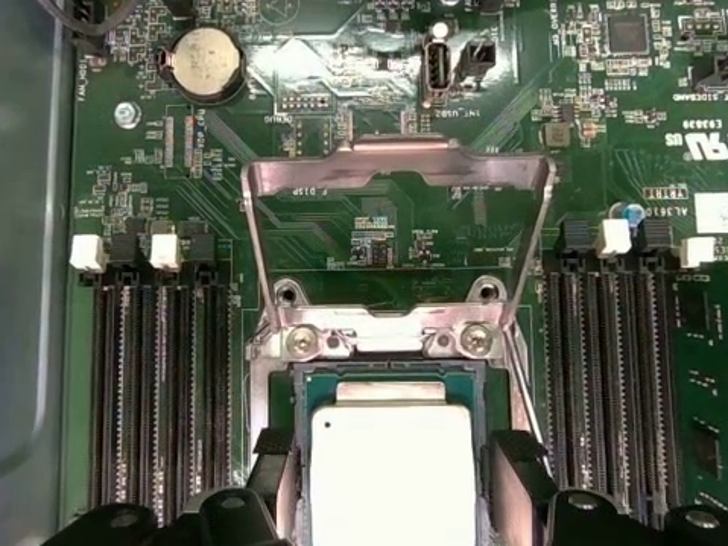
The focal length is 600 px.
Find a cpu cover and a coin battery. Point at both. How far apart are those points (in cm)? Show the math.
Cpu cover: pixel (395, 158), depth: about 11.3 cm
Coin battery: pixel (205, 60), depth: about 17.0 cm
Offset across the image: about 5.8 cm
Depth offset = 17.0 - 11.3 = 5.7 cm
Total distance = sqrt(offset across the image^2 + depth offset^2) = sqrt(5.8^2 + 5.7^2) = 8.1 cm
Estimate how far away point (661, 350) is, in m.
0.160
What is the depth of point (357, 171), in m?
0.117
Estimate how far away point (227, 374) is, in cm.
16.4
